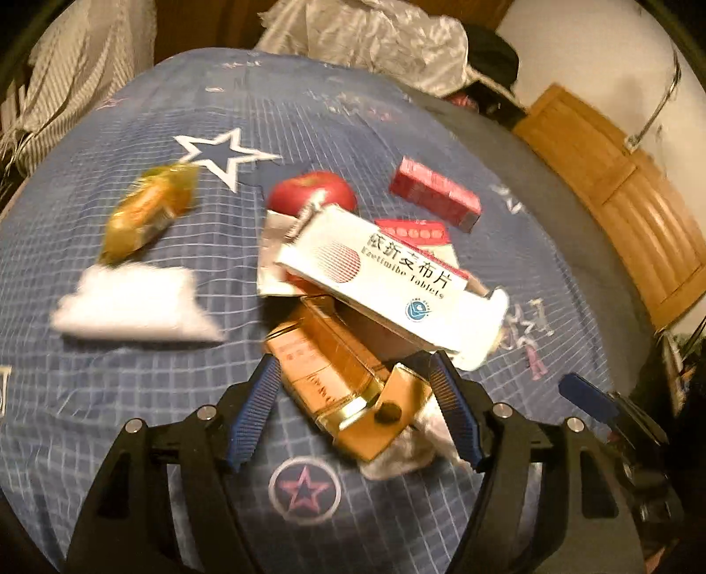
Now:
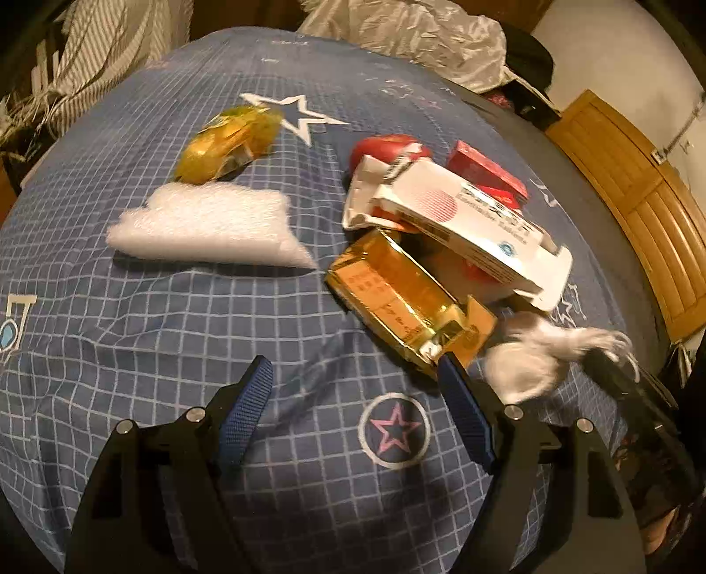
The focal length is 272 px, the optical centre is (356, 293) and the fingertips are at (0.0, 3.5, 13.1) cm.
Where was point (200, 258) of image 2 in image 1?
[125, 338]
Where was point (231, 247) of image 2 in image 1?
[145, 328]
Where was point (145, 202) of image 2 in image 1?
[76, 286]
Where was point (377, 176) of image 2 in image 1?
[282, 233]
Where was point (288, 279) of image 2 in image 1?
[200, 352]
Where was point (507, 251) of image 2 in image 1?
[418, 310]
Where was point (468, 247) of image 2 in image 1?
[370, 314]
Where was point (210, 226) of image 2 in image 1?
[127, 308]
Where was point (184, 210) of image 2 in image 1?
[106, 294]
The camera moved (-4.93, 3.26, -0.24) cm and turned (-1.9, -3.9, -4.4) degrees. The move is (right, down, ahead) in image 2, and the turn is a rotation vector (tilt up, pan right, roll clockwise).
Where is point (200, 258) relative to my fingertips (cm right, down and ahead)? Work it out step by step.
In image 1: (125, 338)
Lens distortion: too large to triangulate
Depth ≈ 13.4 cm
Right of the camera ≈ -8.8 cm
Down from the camera ≈ -1.9 cm
From the fingertips = (right, down, depth) − fingertips = (-8.8, -1.9, 13.4) − (0.0, 3.5, 13.1) = (-8.8, -5.4, 0.3) cm
Between the fingers? no
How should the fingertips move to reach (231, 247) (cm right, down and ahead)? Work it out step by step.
In image 1: (145, 328)
Lens distortion: too large to triangulate
Depth ≈ 13.4 cm
Right of the camera ≈ -6.7 cm
Down from the camera ≈ -2.4 cm
From the fingertips = (right, down, depth) − fingertips = (-6.7, -2.4, 13.4) − (0.0, 3.5, 13.1) = (-6.7, -5.9, 0.3) cm
Between the fingers? no
